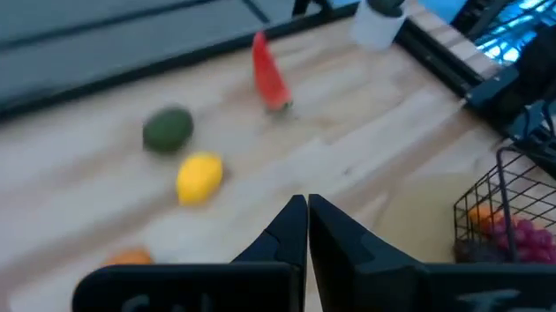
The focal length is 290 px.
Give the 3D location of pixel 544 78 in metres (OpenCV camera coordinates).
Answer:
(0.425, -0.123, 0.450)

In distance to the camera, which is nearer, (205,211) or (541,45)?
(205,211)

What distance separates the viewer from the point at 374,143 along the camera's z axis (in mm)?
476

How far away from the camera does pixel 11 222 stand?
32.9cm

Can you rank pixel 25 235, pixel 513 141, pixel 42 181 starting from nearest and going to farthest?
1. pixel 25 235
2. pixel 42 181
3. pixel 513 141

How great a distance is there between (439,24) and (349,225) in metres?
0.812

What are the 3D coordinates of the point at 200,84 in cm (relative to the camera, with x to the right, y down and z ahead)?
(-13.0, -12.1, 48.2)

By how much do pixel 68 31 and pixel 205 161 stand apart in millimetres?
1895

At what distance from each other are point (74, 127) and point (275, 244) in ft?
1.466

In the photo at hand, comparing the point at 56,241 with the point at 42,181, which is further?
the point at 42,181

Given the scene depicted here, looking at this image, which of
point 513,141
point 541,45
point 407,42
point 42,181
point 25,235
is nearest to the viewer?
point 25,235

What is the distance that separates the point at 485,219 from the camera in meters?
0.396

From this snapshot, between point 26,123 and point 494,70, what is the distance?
2.888ft

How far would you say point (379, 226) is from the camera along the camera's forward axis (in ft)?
1.302

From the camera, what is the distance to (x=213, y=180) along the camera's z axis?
0.359 m

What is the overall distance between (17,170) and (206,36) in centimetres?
166.9

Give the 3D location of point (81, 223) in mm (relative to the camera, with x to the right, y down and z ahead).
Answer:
(-235, 81, 340)

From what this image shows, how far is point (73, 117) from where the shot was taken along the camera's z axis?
410 millimetres

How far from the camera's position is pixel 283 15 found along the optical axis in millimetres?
2077

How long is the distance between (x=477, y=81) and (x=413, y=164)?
11.06 inches

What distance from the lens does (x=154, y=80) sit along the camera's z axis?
0.469 metres

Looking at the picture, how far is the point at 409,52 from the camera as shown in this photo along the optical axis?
0.625 metres

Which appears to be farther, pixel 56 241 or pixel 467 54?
pixel 467 54
